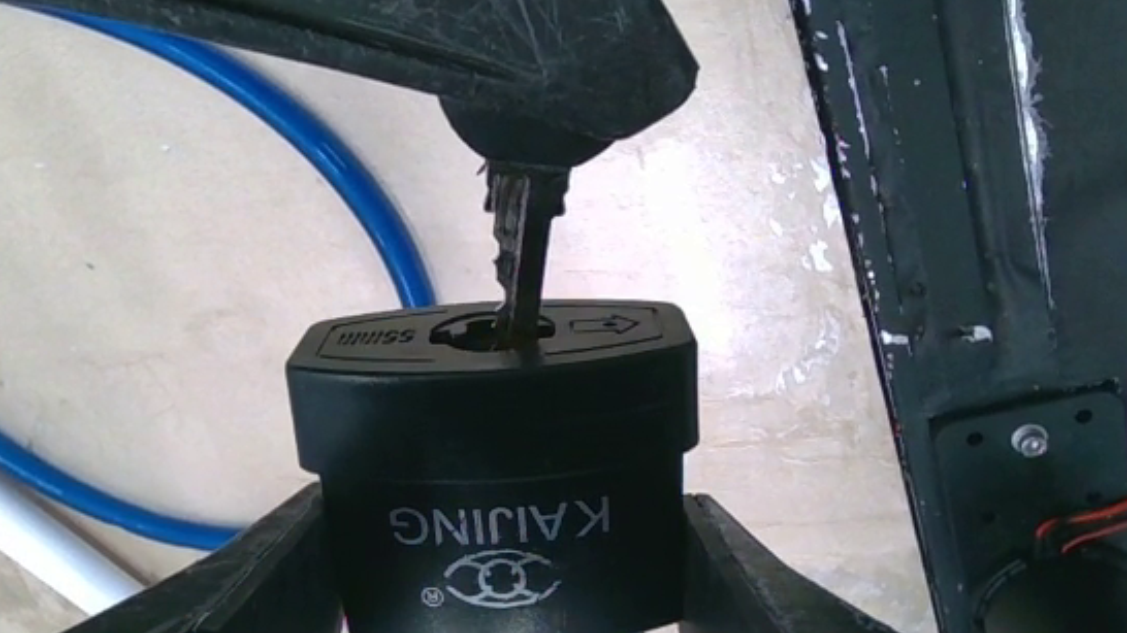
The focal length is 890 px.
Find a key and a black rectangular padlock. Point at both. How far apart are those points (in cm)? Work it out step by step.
Key: pixel (525, 190), depth ~ 11.6 cm
Black rectangular padlock: pixel (490, 454), depth ~ 11.8 cm
Gap in the image plane ~ 3.5 cm
Depth gap = 11.8 - 11.6 = 0.2 cm
Total distance = sqrt(gap in the image plane**2 + depth gap**2) = sqrt(3.5**2 + 0.2**2) = 3.5 cm
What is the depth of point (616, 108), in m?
0.10
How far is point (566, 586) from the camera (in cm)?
12.8
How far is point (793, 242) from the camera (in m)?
0.33
